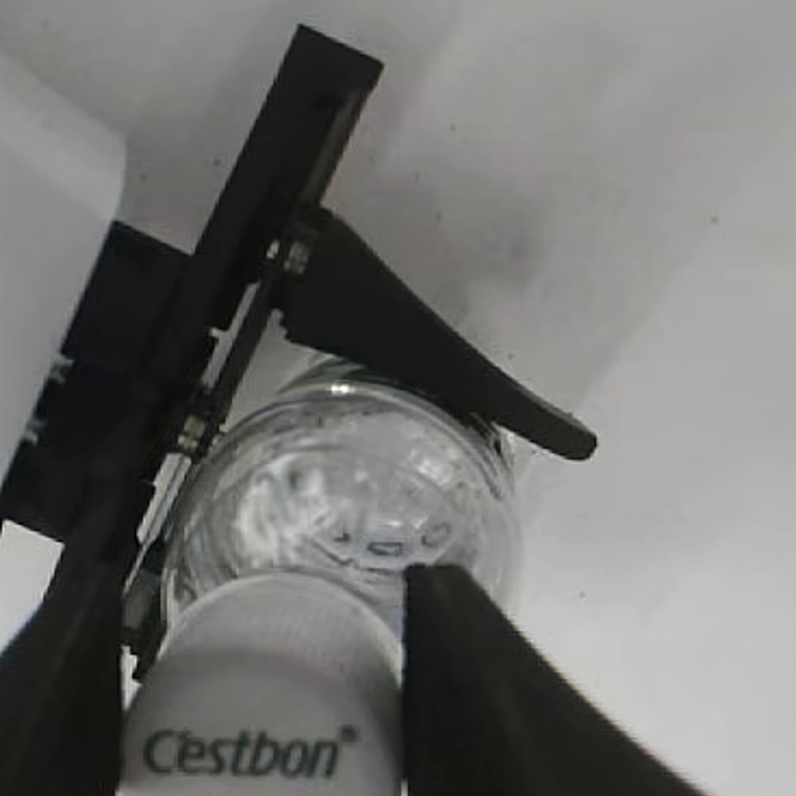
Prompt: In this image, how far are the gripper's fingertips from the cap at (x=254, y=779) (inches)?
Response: 0.6in

